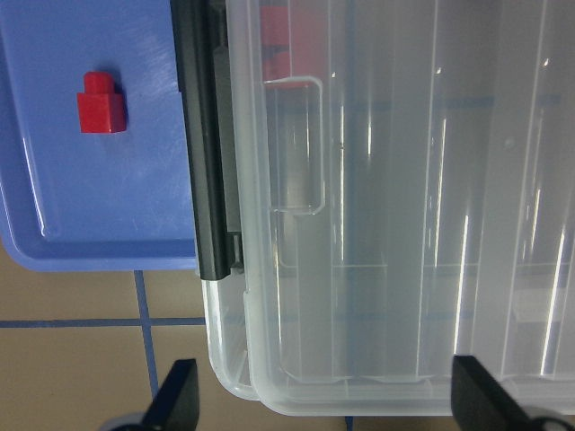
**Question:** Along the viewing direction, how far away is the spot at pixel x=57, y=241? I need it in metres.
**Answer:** Seen from the camera, the spot at pixel x=57, y=241 lies at a depth of 0.476 metres.

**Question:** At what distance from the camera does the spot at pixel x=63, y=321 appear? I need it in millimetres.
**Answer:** Measured from the camera, the spot at pixel x=63, y=321 is 512 millimetres away.

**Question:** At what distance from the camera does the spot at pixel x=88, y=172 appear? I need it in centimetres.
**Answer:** In this image, the depth of the spot at pixel x=88, y=172 is roughly 45.3 centimetres.

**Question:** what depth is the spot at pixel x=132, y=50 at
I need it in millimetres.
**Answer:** From the viewpoint of this photo, the spot at pixel x=132, y=50 is 415 millimetres away.

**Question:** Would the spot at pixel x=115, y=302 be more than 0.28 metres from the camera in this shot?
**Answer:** Yes

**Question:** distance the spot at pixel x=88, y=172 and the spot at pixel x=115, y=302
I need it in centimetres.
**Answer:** A string stretched from the spot at pixel x=88, y=172 to the spot at pixel x=115, y=302 would measure 15.8 centimetres.

